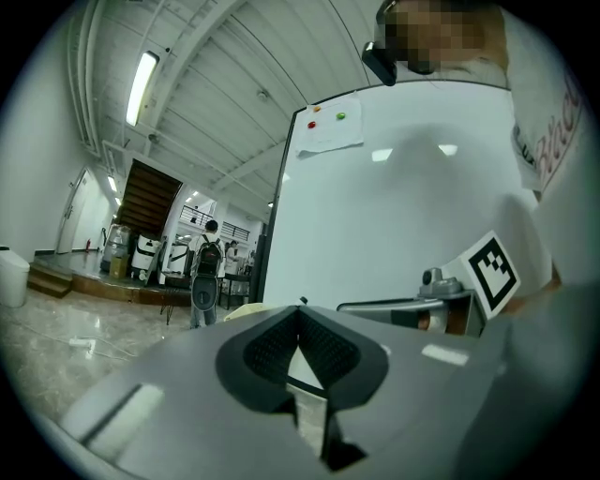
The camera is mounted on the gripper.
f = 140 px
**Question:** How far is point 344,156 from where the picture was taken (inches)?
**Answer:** 11.6 inches

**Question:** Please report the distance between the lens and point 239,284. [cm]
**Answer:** 322.7 centimetres

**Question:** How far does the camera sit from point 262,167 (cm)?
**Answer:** 230.5 centimetres

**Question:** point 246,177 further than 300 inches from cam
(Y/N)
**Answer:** N

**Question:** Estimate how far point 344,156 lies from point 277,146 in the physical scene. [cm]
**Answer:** 191.8 centimetres

